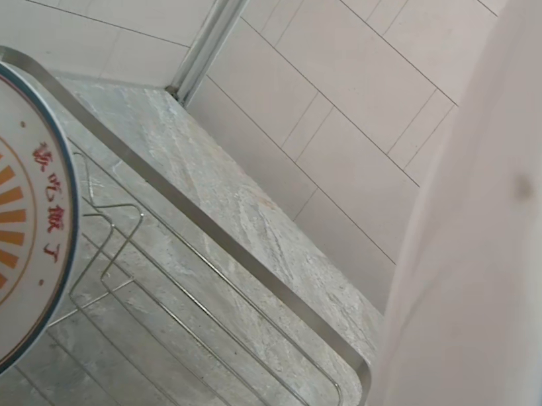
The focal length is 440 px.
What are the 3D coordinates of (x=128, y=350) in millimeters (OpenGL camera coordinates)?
(-111, -115, -411)

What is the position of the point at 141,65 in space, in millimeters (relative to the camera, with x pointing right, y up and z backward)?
(-204, 217, -818)

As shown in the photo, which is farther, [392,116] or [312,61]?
[312,61]

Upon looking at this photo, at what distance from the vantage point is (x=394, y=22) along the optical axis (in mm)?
689

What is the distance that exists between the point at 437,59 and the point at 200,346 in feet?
1.687

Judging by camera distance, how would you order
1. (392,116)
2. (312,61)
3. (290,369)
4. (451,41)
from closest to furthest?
(290,369)
(451,41)
(392,116)
(312,61)

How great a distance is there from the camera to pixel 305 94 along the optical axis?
0.787 meters

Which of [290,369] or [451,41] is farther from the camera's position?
[451,41]

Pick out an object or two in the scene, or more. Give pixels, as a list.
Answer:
- plate [492,256]

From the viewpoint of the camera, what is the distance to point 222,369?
1.447ft

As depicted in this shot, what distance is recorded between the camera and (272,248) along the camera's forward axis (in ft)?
2.121

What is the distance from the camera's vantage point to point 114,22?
72.9cm

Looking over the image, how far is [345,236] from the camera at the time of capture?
2.551ft

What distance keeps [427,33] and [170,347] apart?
1.802ft

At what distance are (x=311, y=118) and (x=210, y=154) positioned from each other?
7.02 inches

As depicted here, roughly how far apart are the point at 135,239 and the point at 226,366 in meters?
0.167

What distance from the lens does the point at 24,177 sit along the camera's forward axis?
0.284 metres

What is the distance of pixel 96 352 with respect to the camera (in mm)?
396
